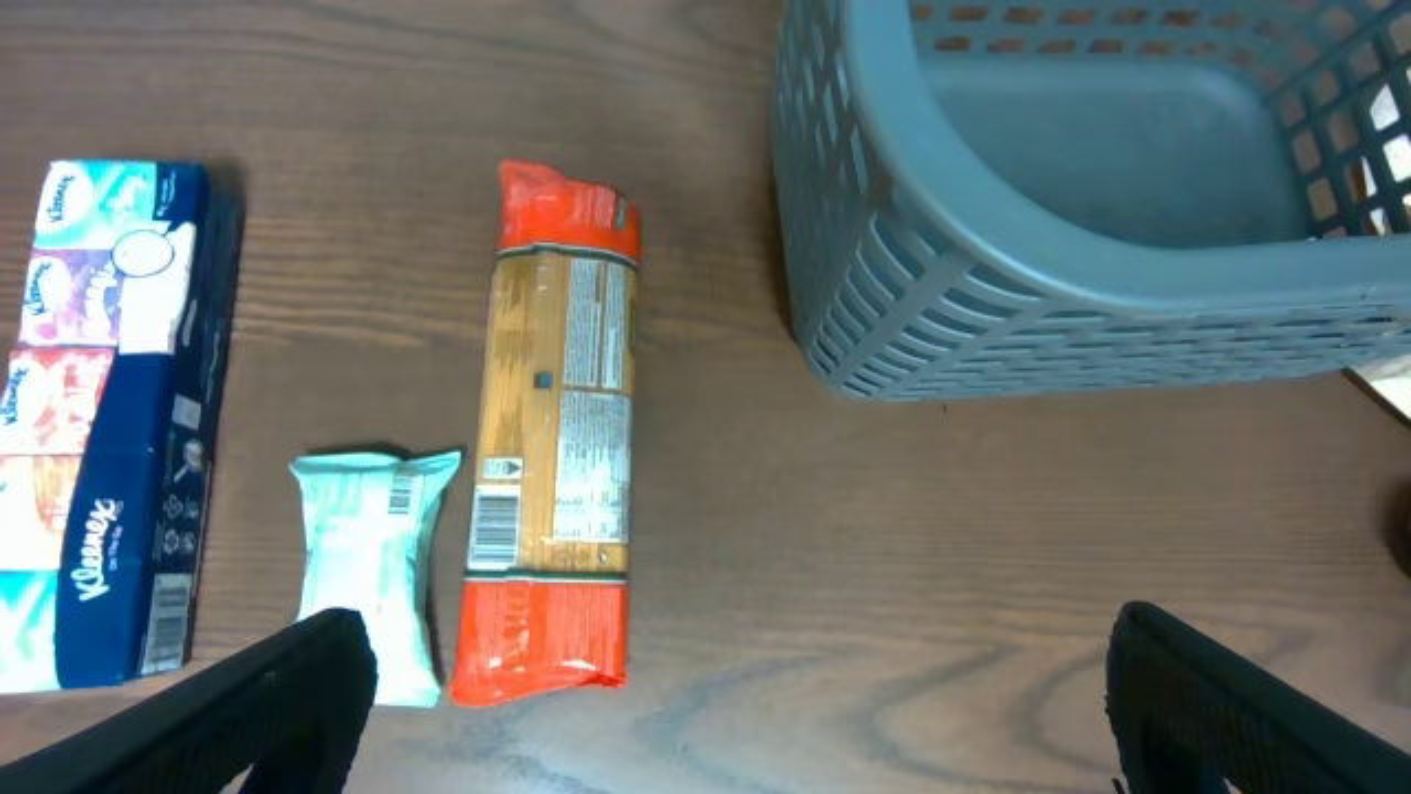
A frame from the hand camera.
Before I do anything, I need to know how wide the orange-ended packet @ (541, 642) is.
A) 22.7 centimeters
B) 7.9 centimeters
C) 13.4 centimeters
B
